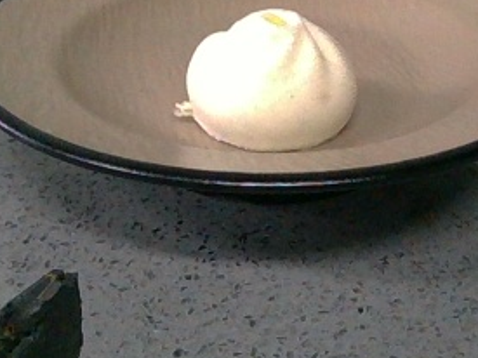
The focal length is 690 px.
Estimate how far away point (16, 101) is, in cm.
20.7
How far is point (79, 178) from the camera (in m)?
0.255
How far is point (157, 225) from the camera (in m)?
0.232
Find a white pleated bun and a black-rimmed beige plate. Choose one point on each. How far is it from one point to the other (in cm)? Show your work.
White pleated bun: at (270, 77), depth ≈ 21.3 cm
Black-rimmed beige plate: at (464, 44), depth ≈ 27.9 cm
Offset in the image plane ≈ 7.9 cm
Depth offset = 27.9 − 21.3 = 6.6 cm
Distance = √(offset in the image plane² + depth offset²) = √(7.9² + 6.6²) = 10.3 cm
